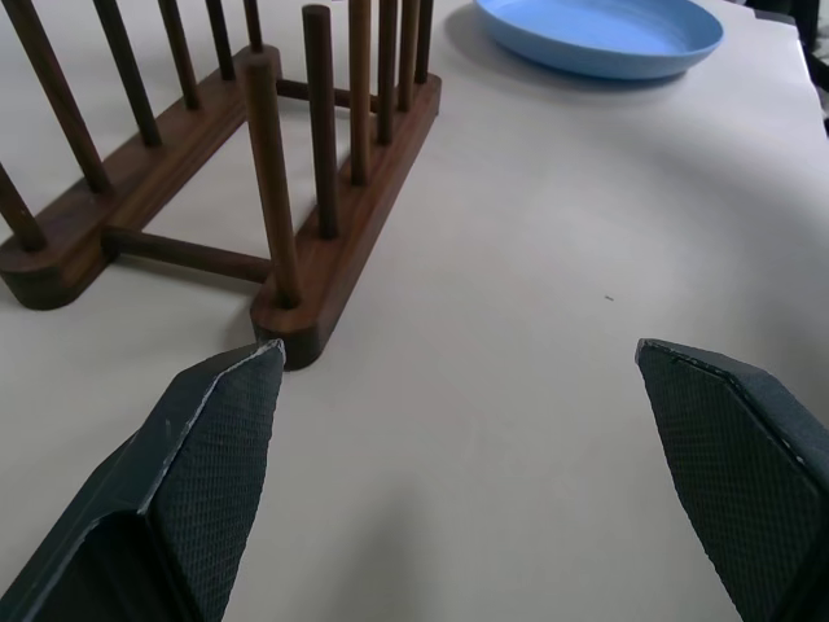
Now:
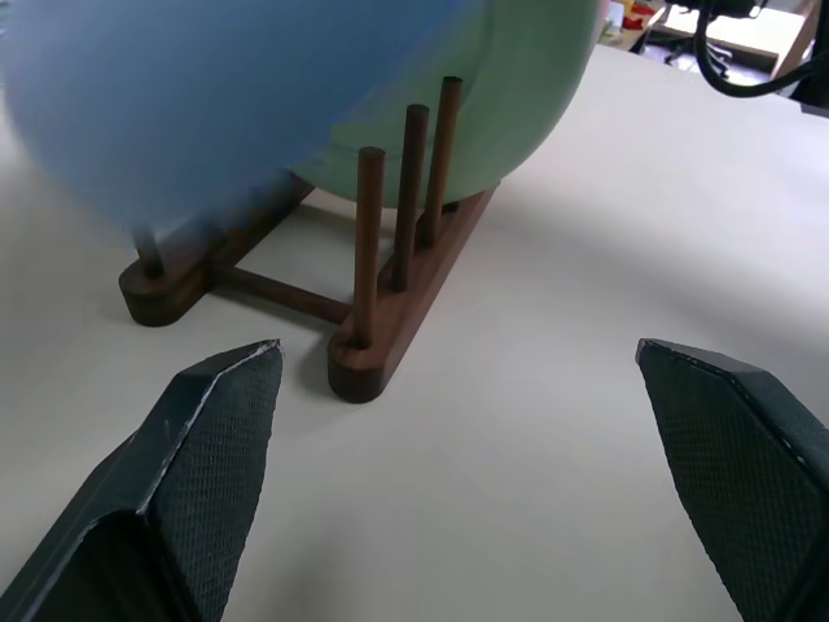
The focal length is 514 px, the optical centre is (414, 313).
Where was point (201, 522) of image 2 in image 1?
on the gripper
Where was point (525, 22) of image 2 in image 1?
out of view
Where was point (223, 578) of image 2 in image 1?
on the gripper
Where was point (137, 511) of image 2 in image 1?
on the gripper
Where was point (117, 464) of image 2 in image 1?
on the gripper
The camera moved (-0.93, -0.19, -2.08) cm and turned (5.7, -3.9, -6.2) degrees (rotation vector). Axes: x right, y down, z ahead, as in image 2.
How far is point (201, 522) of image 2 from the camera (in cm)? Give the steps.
In image 1: it moves with the camera, so can't triangulate
Depth by eye: about 6.6 cm
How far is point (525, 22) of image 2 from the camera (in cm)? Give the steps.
In image 1: out of view, so can't triangulate
Depth by eye: about 17.1 cm
